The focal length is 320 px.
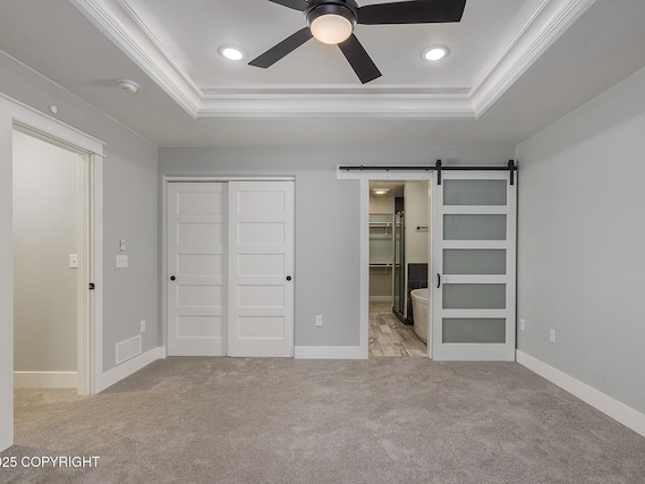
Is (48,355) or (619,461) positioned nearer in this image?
(619,461)

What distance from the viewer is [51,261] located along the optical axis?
2987mm

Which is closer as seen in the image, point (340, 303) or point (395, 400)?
point (395, 400)

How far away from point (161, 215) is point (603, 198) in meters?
4.23

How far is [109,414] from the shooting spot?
2.48m

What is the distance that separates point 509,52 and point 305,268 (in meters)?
2.66

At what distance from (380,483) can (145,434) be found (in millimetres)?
1569

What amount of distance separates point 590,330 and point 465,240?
139 cm

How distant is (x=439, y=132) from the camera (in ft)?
10.3

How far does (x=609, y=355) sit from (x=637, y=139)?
61.2 inches

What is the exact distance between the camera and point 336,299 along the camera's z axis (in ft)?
12.0

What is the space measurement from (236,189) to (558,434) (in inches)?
141

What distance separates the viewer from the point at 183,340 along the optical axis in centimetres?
378

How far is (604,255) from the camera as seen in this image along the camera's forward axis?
2.34 metres

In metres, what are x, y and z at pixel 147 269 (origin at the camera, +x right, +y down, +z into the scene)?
(-1.89, 0.30, 3.59)

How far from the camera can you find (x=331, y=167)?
3651 millimetres

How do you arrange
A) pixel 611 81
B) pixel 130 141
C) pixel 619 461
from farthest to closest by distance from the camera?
pixel 130 141
pixel 611 81
pixel 619 461

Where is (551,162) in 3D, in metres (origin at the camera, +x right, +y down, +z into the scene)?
(2.18, -0.75, 2.94)

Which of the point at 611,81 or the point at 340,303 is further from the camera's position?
the point at 340,303

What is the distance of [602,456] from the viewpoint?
6.06 ft

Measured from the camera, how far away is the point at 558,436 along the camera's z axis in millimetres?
2044

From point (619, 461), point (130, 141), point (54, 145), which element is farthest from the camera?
point (130, 141)

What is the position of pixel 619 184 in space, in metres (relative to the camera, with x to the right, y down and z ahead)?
(2.15, -0.42, 2.21)
